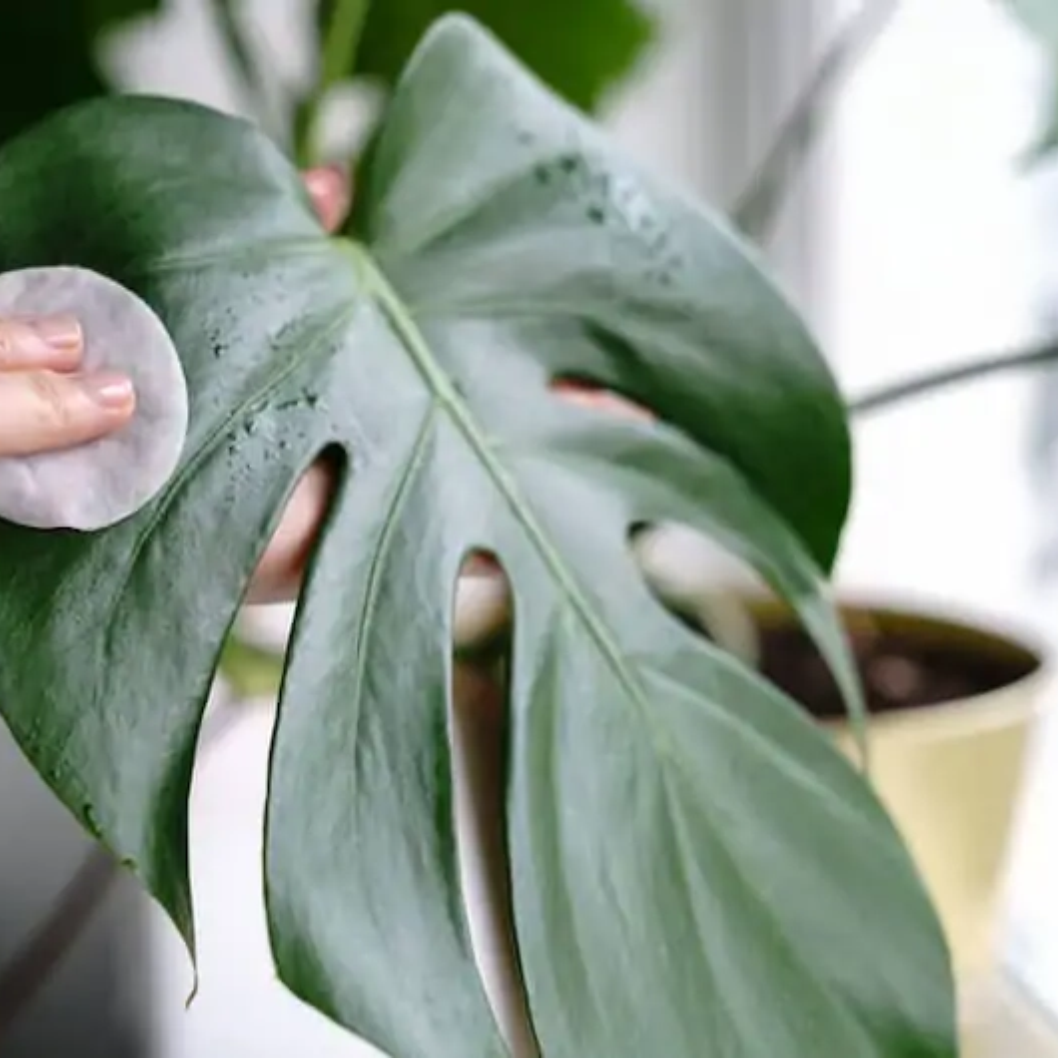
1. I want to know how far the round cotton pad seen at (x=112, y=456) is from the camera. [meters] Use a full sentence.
From where the picture was taken, the round cotton pad seen at (x=112, y=456) is about 0.635 m away.
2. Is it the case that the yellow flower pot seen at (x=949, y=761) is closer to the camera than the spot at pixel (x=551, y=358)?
No
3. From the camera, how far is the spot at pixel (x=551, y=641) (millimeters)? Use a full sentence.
In this image, the depth of the spot at pixel (x=551, y=641) is roughly 698 mm.
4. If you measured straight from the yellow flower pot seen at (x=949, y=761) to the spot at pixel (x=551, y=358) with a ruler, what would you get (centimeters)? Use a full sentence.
The actual distance between the yellow flower pot seen at (x=949, y=761) and the spot at pixel (x=551, y=358) is close to 23.4 cm.
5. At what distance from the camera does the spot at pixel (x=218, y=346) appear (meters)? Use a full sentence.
The depth of the spot at pixel (x=218, y=346) is 0.666 m.
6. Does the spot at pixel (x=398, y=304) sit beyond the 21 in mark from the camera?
Yes
